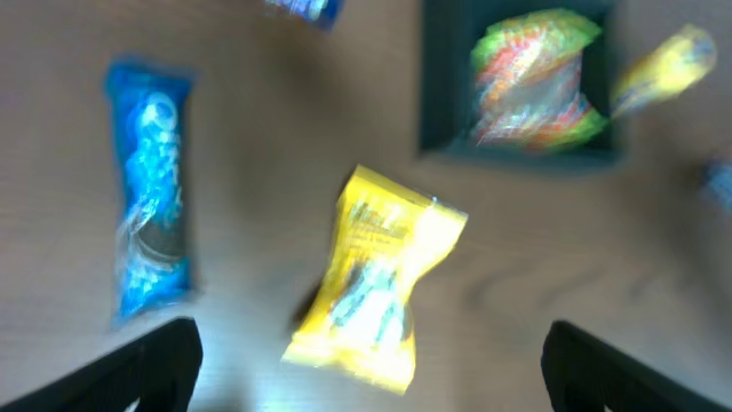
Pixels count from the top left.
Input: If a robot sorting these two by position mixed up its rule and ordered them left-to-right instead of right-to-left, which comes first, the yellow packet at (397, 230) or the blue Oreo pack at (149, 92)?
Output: the blue Oreo pack
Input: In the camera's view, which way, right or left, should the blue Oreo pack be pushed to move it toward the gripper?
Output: right
